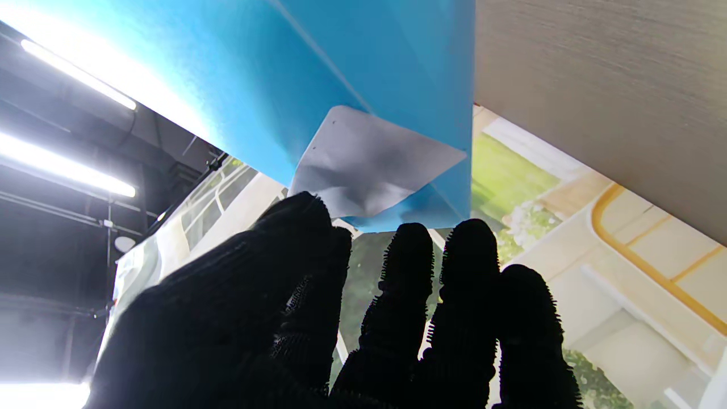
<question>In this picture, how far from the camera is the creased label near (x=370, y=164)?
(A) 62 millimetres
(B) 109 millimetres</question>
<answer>(B) 109 millimetres</answer>
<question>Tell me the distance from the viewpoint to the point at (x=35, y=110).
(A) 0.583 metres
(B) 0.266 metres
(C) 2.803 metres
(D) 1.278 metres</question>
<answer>(C) 2.803 metres</answer>
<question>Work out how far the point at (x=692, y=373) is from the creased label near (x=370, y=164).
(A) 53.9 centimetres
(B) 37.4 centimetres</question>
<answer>(B) 37.4 centimetres</answer>
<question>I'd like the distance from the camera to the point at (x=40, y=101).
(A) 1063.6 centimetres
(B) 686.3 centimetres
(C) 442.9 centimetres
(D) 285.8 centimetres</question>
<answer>(D) 285.8 centimetres</answer>
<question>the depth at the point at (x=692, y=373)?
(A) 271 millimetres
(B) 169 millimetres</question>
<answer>(A) 271 millimetres</answer>
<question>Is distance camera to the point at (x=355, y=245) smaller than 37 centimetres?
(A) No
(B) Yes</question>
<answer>(A) No</answer>
